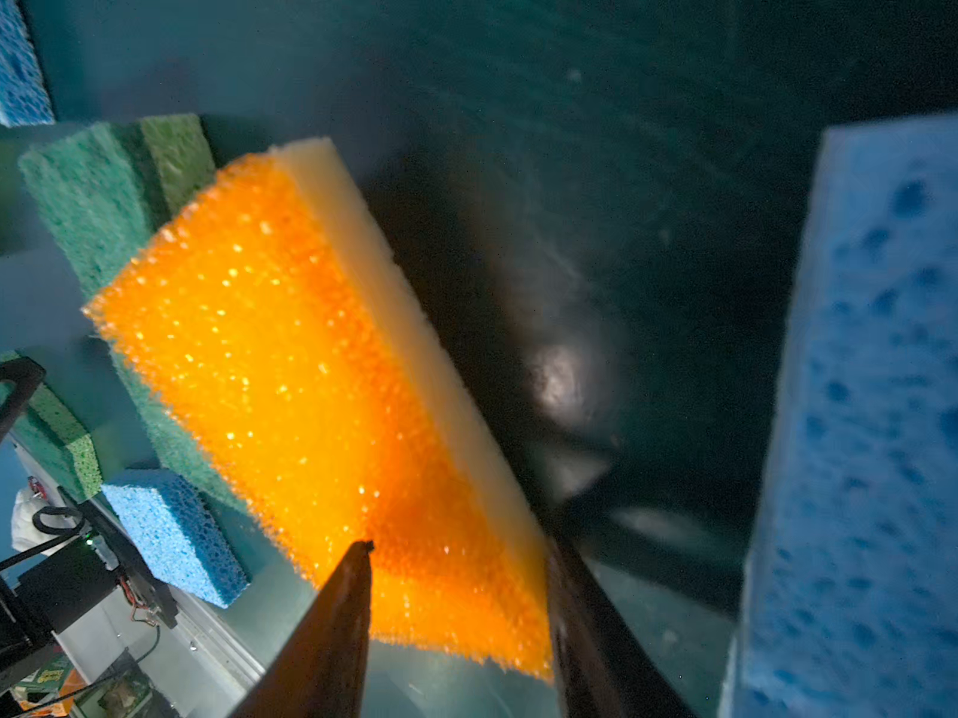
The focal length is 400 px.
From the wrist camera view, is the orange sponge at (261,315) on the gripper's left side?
Yes
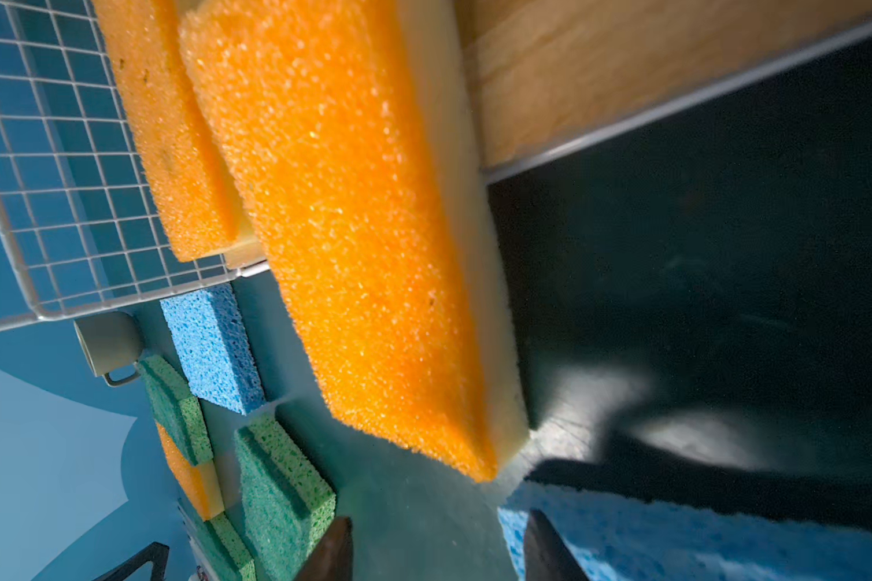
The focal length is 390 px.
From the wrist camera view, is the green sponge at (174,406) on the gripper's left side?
Yes
